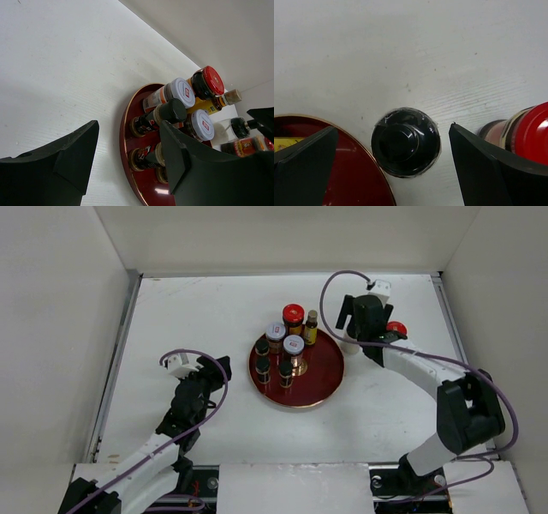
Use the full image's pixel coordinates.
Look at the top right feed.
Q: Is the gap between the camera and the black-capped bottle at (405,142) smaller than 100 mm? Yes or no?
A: no
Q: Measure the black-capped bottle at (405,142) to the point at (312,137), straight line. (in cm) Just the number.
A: 5.7
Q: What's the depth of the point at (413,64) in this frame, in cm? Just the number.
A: 30.0
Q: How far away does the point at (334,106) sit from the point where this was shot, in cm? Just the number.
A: 29.5
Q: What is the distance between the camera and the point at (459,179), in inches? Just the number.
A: 5.1
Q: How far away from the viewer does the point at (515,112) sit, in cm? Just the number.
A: 27.8
